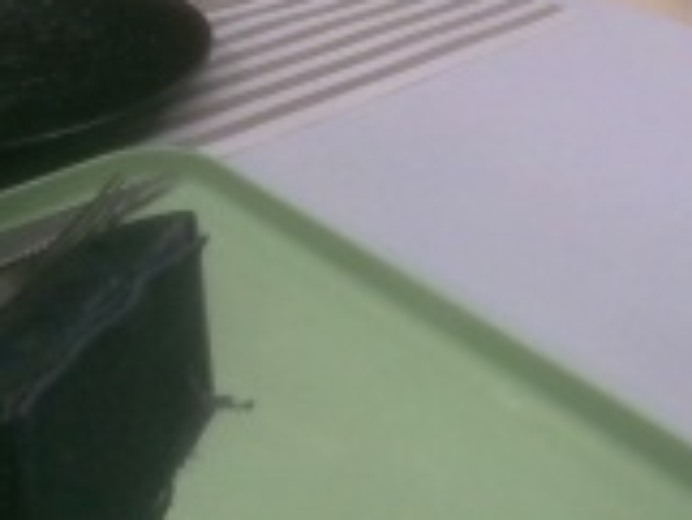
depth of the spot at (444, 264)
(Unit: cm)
roughly 34.0 cm

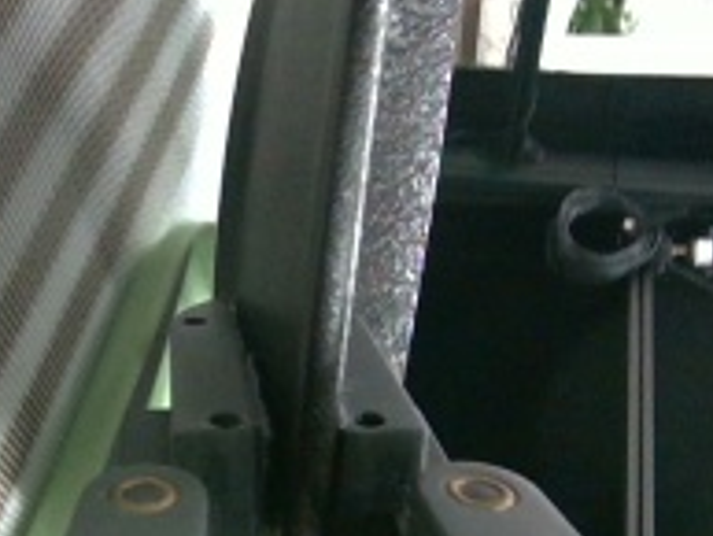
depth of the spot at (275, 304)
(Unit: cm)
roughly 9.3 cm

